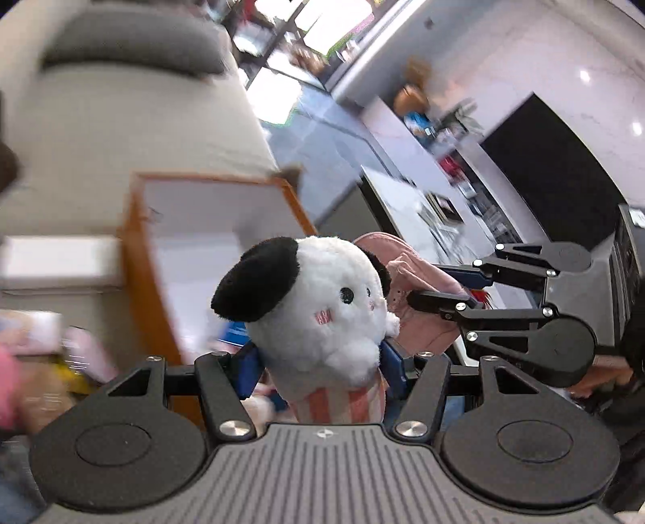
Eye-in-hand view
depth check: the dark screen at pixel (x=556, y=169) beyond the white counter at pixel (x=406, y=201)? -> yes
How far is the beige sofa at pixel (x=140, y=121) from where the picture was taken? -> Approximately 42.4 cm.
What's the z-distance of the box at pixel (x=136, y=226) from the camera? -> The depth is 24.4 cm.
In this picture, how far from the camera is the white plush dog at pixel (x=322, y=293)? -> Approximately 11.0 cm.
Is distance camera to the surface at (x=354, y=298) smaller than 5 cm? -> no
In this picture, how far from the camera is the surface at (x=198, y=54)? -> Estimated at 56.0 cm.
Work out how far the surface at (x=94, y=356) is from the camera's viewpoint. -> About 18.7 cm.
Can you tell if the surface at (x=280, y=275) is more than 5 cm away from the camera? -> yes
